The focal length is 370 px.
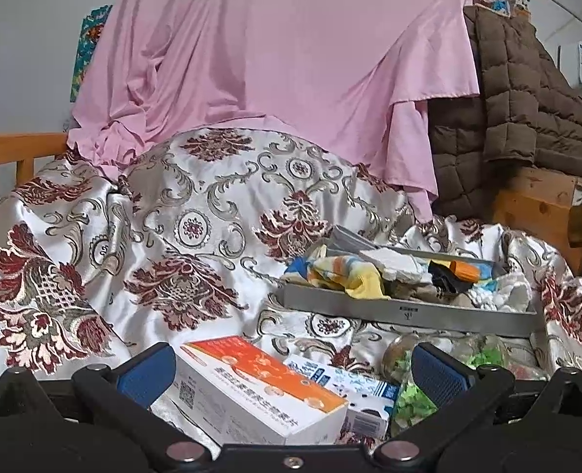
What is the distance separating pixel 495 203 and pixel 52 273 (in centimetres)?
92.6

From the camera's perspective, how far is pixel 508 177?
805 mm

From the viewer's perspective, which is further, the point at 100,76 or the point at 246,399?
the point at 100,76

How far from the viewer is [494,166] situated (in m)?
0.803

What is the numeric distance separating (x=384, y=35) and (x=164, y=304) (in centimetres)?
115.7

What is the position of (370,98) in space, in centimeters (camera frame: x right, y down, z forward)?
(25.8, -45.4, 111.9)

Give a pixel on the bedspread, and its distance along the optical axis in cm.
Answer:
[192, 234], 60.4 cm

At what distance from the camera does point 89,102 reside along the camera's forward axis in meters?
1.011

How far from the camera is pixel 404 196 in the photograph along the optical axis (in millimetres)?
847

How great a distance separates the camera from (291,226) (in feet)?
2.304

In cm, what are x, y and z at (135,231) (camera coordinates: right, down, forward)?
(-26.7, -1.0, 59.1)

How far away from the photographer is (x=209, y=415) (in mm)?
230

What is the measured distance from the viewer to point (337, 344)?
1.281 ft

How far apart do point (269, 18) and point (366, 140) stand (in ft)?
1.704

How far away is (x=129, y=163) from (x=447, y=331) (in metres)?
0.741

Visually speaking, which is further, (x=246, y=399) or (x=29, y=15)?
(x=29, y=15)

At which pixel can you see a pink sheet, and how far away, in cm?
(280, 48), 107.9 cm

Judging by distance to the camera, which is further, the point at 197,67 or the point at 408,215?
the point at 197,67

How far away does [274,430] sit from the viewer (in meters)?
0.196

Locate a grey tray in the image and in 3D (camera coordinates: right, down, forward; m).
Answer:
(407,312), at (0.147, 0.095, 0.440)
